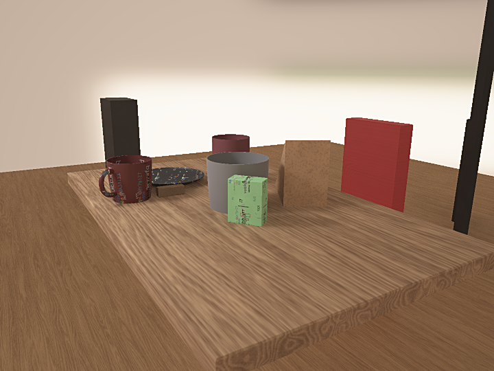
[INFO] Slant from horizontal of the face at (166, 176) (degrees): 2°
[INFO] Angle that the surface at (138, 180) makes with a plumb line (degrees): 3°
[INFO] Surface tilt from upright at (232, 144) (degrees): 0°
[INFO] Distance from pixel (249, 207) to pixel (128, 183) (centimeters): 26.3 centimetres
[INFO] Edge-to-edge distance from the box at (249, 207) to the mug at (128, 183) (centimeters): 20.0 centimetres
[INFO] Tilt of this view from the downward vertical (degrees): 75°
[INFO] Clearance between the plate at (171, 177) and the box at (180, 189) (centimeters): 1.7 centimetres
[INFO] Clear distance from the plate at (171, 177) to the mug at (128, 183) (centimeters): 2.2 centimetres
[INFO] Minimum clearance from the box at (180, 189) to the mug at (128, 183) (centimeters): 0.9 centimetres
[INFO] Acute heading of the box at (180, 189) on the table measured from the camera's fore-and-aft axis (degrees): 62°
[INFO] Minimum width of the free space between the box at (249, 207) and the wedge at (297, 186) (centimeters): 8.9 centimetres
